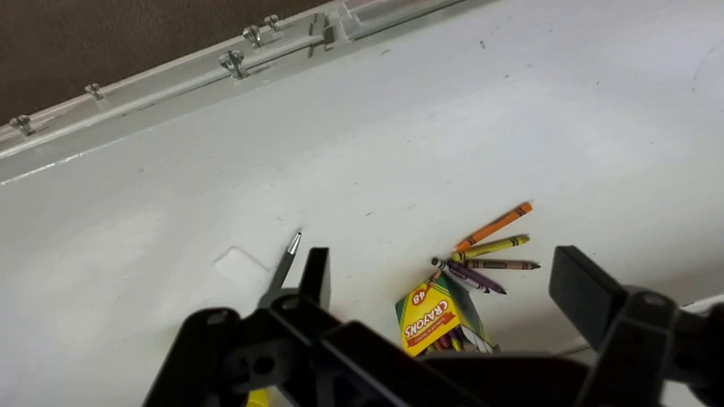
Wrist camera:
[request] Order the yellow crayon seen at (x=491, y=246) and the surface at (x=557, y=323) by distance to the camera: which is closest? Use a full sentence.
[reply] It looks like the yellow crayon seen at (x=491, y=246) is nearer.
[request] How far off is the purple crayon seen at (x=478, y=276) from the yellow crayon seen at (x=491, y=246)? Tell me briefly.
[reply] Somewhere around 0.043 meters.
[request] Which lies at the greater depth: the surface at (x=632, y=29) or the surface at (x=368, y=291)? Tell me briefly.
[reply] The farther one is the surface at (x=368, y=291).
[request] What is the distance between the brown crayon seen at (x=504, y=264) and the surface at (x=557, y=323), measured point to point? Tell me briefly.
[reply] It comes to 0.141 meters.
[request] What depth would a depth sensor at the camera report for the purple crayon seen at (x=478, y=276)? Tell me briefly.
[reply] 0.477 meters or so.
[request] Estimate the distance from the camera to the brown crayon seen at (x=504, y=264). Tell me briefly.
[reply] The depth is 0.470 meters.
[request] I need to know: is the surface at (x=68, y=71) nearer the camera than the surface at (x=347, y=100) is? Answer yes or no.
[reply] No
